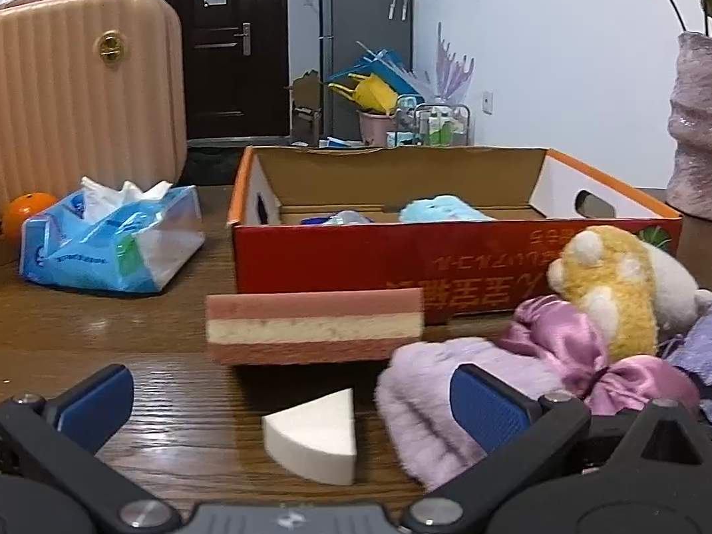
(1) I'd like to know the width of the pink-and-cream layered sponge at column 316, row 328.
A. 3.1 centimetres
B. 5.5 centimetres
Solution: A.
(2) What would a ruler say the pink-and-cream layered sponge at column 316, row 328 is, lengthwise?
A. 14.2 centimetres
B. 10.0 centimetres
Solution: B.
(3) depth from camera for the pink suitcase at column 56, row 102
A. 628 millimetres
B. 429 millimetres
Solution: B.
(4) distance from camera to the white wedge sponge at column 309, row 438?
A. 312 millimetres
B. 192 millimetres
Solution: B.
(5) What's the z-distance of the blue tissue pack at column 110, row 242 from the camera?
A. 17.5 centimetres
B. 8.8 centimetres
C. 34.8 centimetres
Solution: C.
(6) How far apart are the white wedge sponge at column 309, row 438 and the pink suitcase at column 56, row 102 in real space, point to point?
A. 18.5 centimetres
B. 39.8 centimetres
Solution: B.
